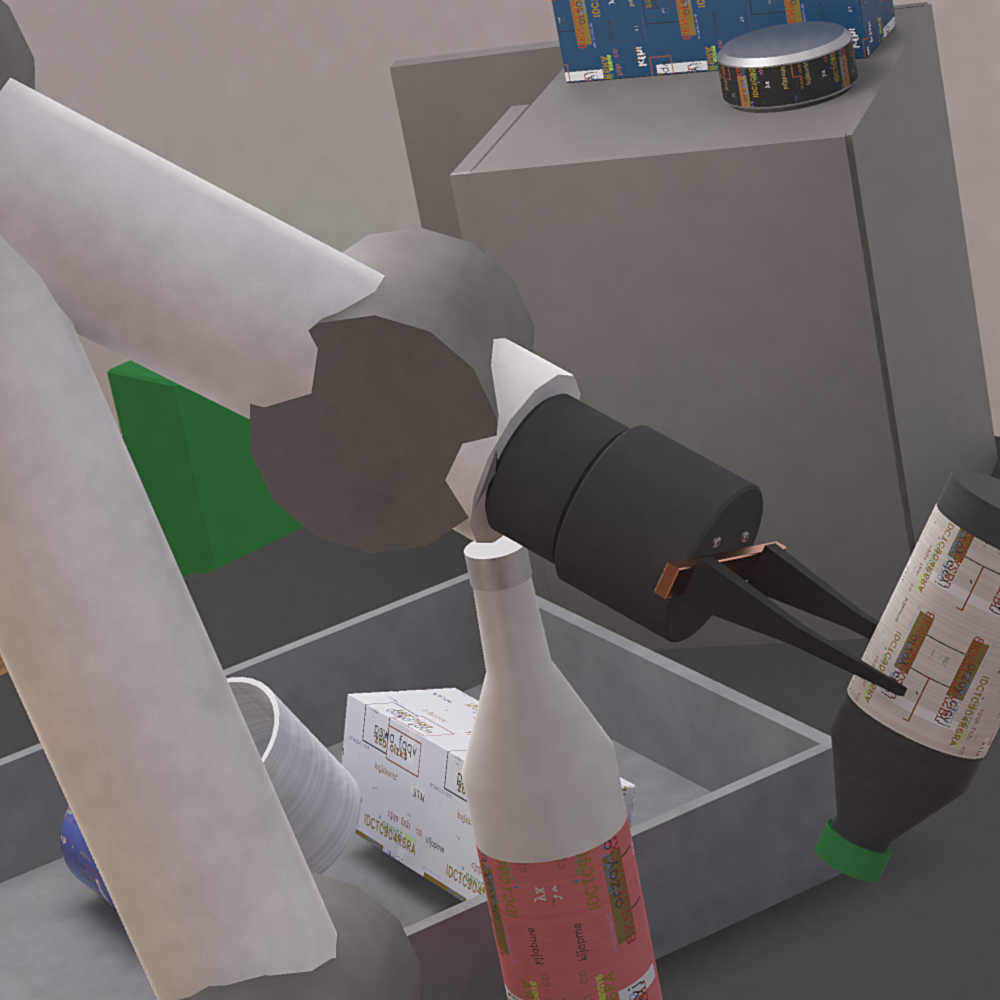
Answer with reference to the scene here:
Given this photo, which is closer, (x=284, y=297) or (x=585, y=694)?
(x=284, y=297)

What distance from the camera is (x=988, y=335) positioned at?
442.9 centimetres

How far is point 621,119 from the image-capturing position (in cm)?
231.8

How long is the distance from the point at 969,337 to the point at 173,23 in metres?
2.62

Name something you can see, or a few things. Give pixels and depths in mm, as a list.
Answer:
- bottle (548, 810): 1765 mm

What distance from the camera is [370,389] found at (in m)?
1.56

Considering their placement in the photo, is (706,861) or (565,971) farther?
(706,861)

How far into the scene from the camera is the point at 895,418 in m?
2.26

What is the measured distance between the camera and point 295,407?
1572 mm

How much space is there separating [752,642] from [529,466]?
0.80 metres

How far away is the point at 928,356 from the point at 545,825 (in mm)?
691

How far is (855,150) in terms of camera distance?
2.20 m

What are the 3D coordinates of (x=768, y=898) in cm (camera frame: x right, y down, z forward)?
(14.7, 21.8, 200.9)

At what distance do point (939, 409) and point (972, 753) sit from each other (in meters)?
0.89

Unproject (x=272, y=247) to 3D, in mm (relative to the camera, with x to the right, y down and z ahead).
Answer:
(-96, -107, 1555)

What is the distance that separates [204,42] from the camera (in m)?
4.93

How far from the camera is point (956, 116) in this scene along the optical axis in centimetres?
433.1

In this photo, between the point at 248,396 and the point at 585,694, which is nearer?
the point at 248,396
